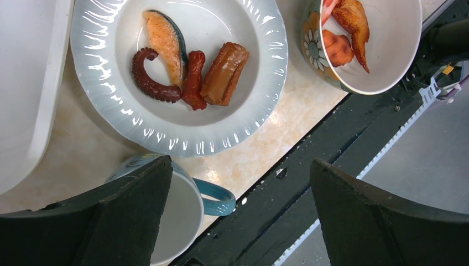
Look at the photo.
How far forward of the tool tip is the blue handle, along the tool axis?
Close to 6 millimeters.
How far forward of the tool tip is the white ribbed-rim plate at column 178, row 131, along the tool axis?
Close to 78 millimeters.
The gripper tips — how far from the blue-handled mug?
The fingertips are 78 millimeters from the blue-handled mug.
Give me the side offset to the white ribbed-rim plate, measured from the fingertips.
Should be 62 millimeters to the left.
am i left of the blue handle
no
